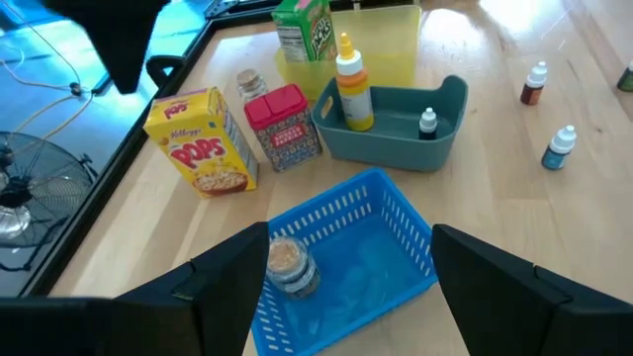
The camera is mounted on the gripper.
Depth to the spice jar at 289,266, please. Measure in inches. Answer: 9.9 inches from the camera.
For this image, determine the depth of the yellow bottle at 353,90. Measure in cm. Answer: The yellow bottle at 353,90 sits about 35.2 centimetres away.
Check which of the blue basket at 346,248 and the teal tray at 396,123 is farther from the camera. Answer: That would be the teal tray.
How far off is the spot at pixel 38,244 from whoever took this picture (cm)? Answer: About 148.3 centimetres from the camera.
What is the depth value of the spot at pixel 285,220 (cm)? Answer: Estimated at 28.2 centimetres.
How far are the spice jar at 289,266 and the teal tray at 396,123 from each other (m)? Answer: About 0.231 metres.
